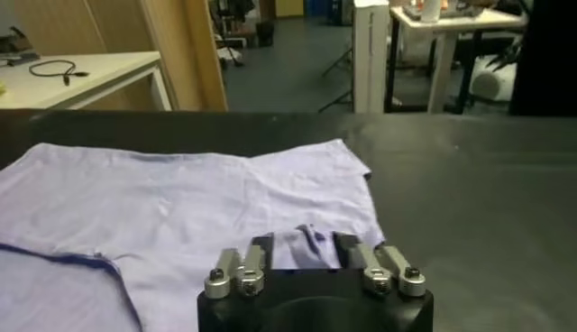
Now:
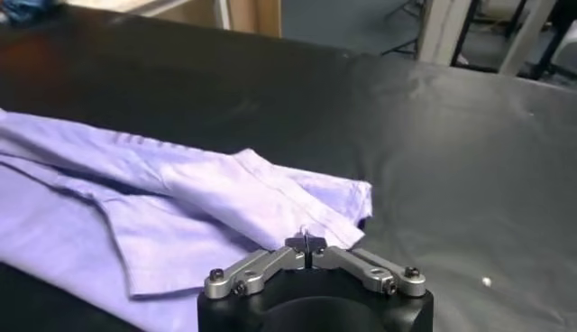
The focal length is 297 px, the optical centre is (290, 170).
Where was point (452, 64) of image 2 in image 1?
[385, 110]
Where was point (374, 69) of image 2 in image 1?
[306, 127]
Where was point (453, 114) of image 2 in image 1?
[386, 158]
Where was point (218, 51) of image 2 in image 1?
[150, 132]
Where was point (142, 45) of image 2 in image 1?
[68, 137]
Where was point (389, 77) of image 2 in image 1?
[321, 132]
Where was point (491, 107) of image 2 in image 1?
[420, 146]
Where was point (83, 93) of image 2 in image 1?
out of view
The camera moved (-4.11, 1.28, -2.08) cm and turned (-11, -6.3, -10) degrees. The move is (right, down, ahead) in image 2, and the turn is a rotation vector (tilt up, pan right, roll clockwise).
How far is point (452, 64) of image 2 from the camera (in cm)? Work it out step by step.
In image 1: (385, 110)
Lens distortion: small
With the camera's turn undone = (385, 110) rotated by (11, 6.3, 10) degrees = (444, 66)
Parallax in x = 444 − 452 = -8 px, too small to triangulate
Depth by eye ≈ 114.5 cm
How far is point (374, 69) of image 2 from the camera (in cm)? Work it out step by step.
In image 1: (306, 127)
Lens distortion: small
With the camera's turn undone = (306, 127) rotated by (11, 6.3, 10) degrees = (353, 72)
Parallax in x = 353 − 374 = -21 px
Pixels from centre = 353 − 290 = 63 px
Depth = (focal length × move right − pixels from centre × move ahead) / parallax = (297 × (-4.11) − 63 × (-2.08)) / (-21) = (-1220.67 − (-131.04)) / (-21) = -1089.63 / (-21) = 51.9 cm
